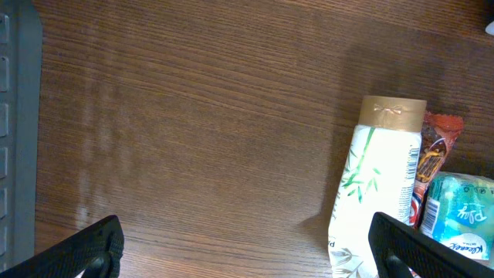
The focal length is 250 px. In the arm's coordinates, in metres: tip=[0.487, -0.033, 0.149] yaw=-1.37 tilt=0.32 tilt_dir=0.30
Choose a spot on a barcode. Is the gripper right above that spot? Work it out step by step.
Barcode: pixel (414, 151)
Where the gripper would land: (252, 150)
Offset right in the image ≈ 0.130 m
Offset up in the image ≈ 0.010 m
Image right, in the arm's axes = (cos(yaw), sin(yaw)) = (cos(-1.37), sin(-1.37)) = (0.199, -0.980)
Image up, in the arm's axes = (-sin(yaw), cos(yaw)) = (0.980, 0.199)
Move = offset right × image right + offset up × image up = 0.130 × (0.199, -0.980) + 0.010 × (0.980, 0.199) = (0.036, -0.125) m
Target = tip + move = (0.487, -0.033) + (0.036, -0.125) = (0.523, -0.158) m
Length of the move = √(0.036² + (-0.125)²) = 0.130 m
Lined up (within 0.02 m)? 0.130 ≥ 0.02, so no
